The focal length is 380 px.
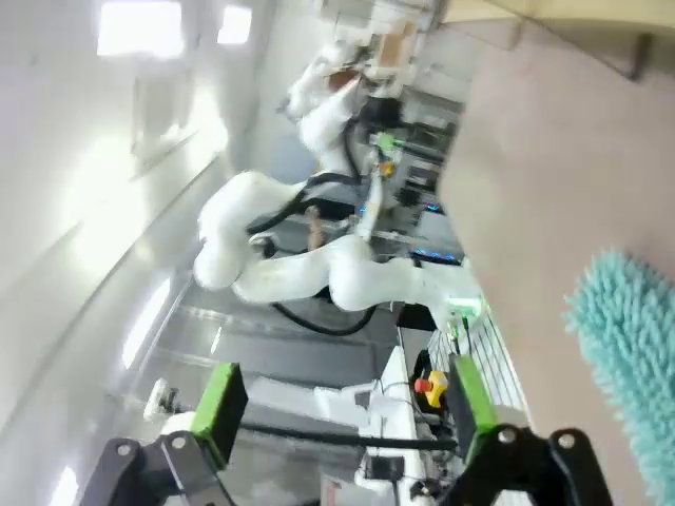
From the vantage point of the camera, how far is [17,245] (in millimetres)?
1615

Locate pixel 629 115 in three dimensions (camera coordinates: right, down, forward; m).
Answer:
(0.343, -0.170, 0.328)

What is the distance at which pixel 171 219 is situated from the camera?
3.66 meters

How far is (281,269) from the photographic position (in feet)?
3.02

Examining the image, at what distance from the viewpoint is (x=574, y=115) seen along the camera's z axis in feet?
1.45

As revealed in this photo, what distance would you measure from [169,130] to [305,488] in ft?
12.54

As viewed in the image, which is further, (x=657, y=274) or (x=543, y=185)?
(x=543, y=185)

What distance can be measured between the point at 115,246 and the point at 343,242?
2.54m

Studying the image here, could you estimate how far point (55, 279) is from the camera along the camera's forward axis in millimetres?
2008

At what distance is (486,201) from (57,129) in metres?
2.36

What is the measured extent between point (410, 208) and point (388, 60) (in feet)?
3.47

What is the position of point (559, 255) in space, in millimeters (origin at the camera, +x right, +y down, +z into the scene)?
(298, -6, 451)

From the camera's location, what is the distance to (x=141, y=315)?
3261 millimetres

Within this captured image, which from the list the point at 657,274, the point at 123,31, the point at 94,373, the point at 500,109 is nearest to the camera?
the point at 657,274

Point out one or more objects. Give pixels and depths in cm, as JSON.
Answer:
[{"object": "duster", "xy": [629, 344], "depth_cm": 25.6}]

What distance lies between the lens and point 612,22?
7.13 inches

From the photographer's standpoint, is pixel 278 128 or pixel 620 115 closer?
pixel 620 115

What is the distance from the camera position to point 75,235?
7.142ft
